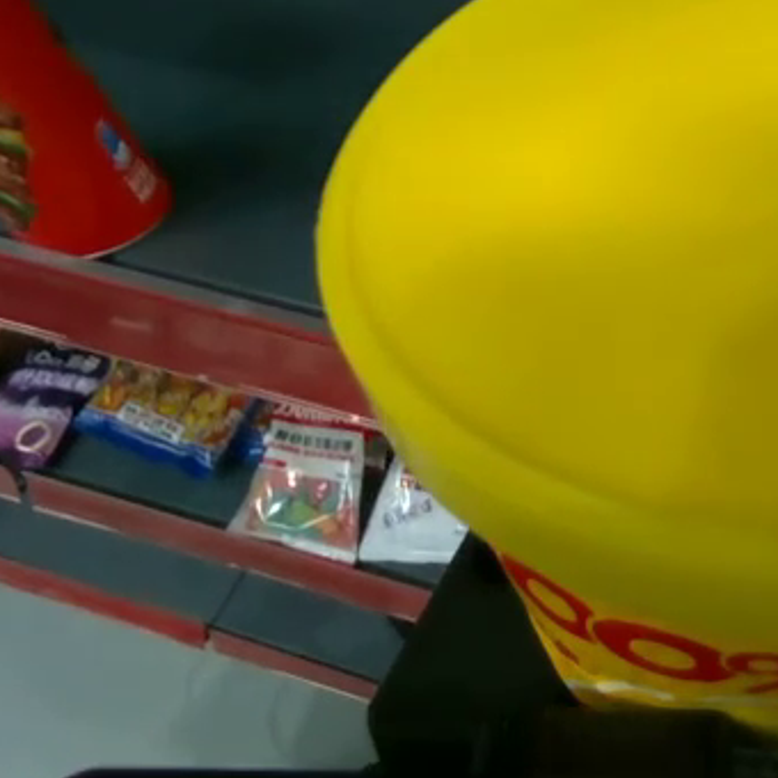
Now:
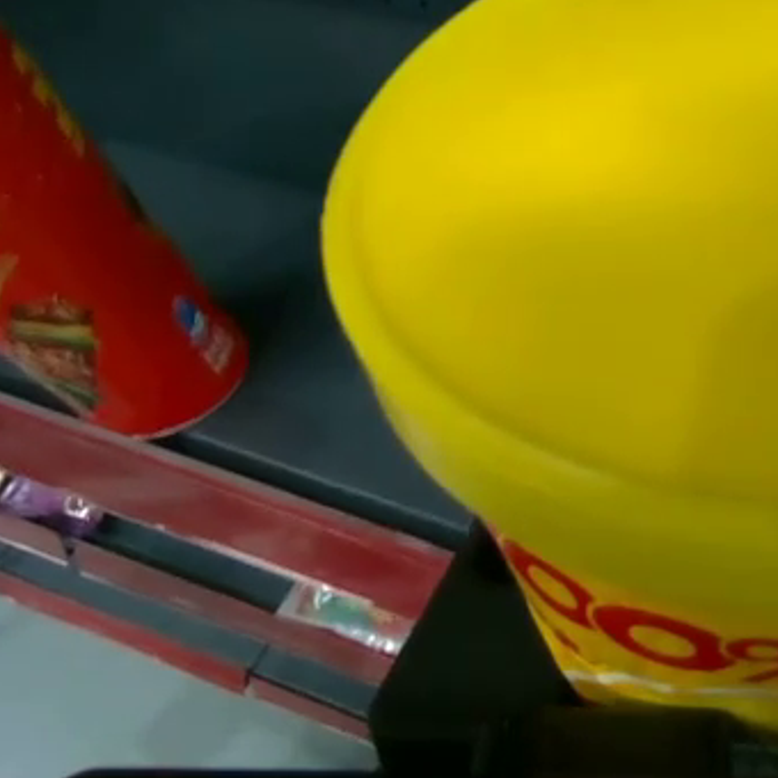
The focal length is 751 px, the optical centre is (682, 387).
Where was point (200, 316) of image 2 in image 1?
[123, 146]
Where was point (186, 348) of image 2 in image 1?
[111, 171]
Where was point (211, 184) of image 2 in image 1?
[138, 72]
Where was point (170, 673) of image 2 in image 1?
[130, 634]
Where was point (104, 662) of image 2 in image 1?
[63, 627]
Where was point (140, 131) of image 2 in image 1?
[71, 32]
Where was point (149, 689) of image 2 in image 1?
[110, 650]
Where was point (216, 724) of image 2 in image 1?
[177, 679]
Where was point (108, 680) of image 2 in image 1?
[68, 644]
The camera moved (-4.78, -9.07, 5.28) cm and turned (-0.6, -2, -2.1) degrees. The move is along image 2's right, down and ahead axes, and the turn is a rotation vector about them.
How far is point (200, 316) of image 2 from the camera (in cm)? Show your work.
In image 1: (123, 146)
Lens distortion: small
Corrected for the turn = (123, 146) rotated by (0.6, 2, 2.1) degrees = (170, 124)
Shift in y = 124 - 316 = -192 px
Pixels from centre = 124 - 387 = -263 px
Depth = (focal length * move down - pixels from centre * move ahead) / shift = (751 * (-9.07) - (-263) * 5.28) / (-192) = (-6811.57 - (-1388.64)) / (-192) = -5422.93 / (-192) = 28.2 cm
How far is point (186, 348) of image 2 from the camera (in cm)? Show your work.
In image 1: (111, 171)
Lens distortion: small
Corrected for the turn = (111, 171) rotated by (0.6, 2, 2.1) degrees = (158, 148)
Shift in y = 148 - 348 = -200 px
Pixels from centre = 148 - 387 = -239 px
Depth = (focal length * move down - pixels from centre * move ahead) / shift = (751 * (-9.07) - (-239) * 5.28) / (-200) = (-6811.57 - (-1261.92)) / (-200) = -5549.65 / (-200) = 27.7 cm
